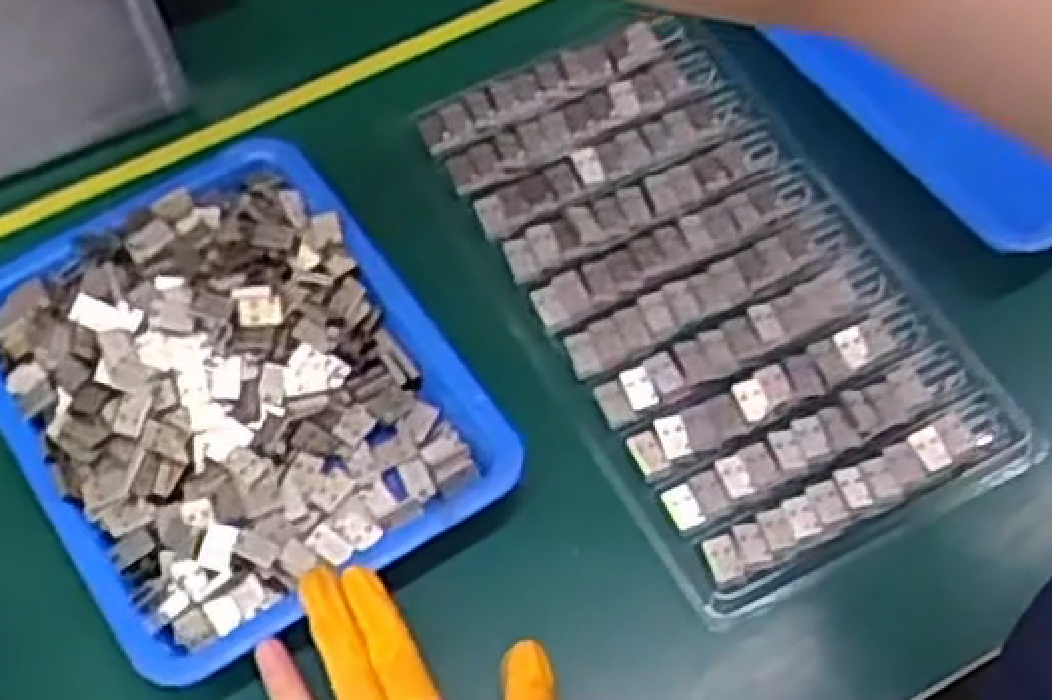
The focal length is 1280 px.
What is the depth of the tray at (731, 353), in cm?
56.0
